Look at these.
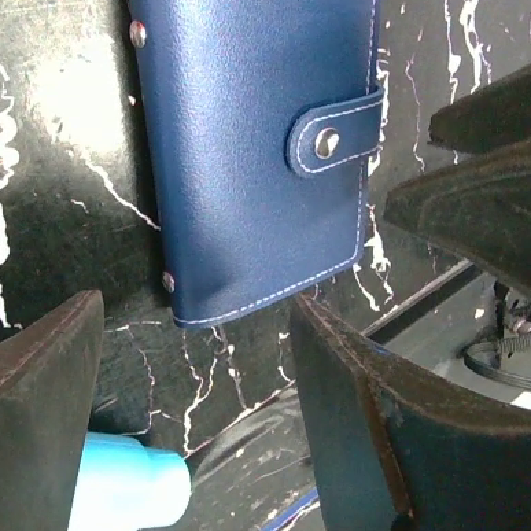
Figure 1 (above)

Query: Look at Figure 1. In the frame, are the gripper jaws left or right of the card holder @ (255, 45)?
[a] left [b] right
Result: a
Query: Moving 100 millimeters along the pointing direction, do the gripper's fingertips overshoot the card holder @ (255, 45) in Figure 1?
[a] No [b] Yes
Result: b
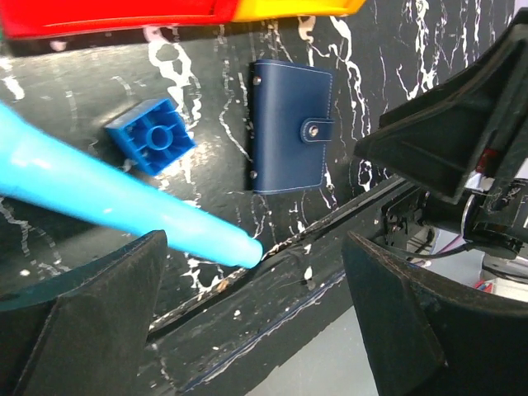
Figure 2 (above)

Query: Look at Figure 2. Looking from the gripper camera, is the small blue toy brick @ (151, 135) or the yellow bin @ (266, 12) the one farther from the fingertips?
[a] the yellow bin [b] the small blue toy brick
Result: a
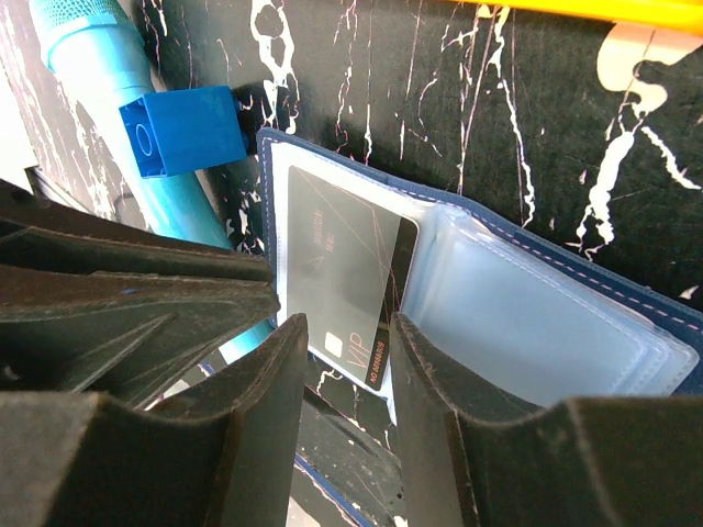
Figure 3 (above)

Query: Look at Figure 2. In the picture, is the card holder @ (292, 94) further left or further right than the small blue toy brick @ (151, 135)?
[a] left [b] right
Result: b
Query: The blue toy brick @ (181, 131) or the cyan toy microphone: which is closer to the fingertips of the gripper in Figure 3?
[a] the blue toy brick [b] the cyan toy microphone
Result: a
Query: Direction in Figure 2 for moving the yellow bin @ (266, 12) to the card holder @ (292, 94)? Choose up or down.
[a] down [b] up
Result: a
